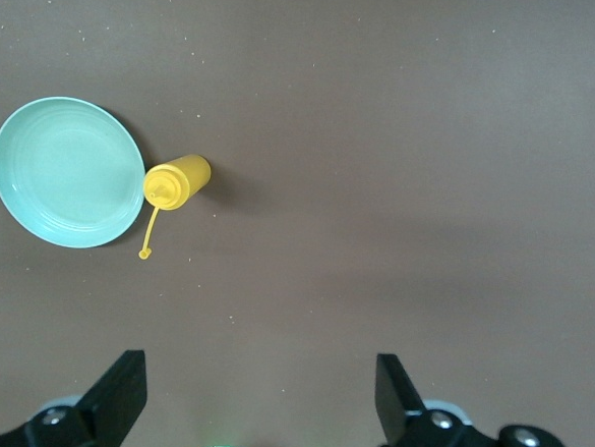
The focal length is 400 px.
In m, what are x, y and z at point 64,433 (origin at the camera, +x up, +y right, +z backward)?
(-0.053, -0.059, -0.099)

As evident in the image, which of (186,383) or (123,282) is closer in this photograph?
(123,282)

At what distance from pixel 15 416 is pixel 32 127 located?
18.48 inches

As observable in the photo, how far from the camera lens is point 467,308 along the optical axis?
59.8cm

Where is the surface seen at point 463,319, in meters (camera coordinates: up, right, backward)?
(-0.145, 0.252, -0.602)

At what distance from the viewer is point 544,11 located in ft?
1.613

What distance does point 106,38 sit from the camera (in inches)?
19.08

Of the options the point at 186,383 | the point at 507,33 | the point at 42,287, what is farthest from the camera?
the point at 186,383

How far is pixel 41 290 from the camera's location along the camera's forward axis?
57.2 centimetres

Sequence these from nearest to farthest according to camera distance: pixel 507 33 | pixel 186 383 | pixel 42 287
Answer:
1. pixel 507 33
2. pixel 42 287
3. pixel 186 383

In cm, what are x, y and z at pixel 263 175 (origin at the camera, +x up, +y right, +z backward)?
(6.5, -4.6, -53.5)

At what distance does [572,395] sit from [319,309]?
44.2 centimetres

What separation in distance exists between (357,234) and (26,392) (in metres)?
0.577

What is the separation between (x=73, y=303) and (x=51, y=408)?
0.545 meters

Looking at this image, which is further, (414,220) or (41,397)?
(41,397)

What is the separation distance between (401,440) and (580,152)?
59.0 cm

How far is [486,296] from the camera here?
593 millimetres

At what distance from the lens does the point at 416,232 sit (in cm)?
56.3

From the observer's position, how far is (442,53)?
501mm

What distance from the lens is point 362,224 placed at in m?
0.557

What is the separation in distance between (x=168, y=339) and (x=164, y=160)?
0.894ft

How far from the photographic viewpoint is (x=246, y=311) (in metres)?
0.589

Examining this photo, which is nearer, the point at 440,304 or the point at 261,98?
the point at 261,98
